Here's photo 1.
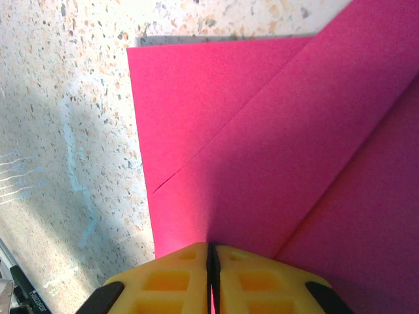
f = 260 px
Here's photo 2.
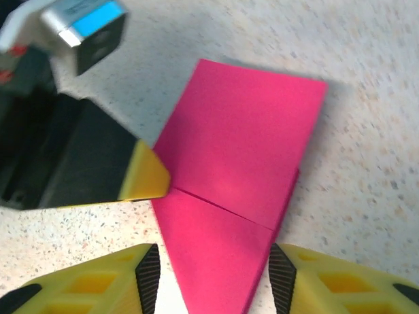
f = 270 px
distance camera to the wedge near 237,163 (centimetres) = 17.4
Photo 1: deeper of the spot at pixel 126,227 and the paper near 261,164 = spot at pixel 126,227
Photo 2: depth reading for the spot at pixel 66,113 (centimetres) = 13.6
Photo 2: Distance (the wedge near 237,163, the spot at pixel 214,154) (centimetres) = 1.6
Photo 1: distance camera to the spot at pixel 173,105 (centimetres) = 8.2
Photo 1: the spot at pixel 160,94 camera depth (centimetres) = 8.4
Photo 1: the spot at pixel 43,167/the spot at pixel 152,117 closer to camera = spot at pixel 152,117
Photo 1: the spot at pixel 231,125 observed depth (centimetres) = 7.0
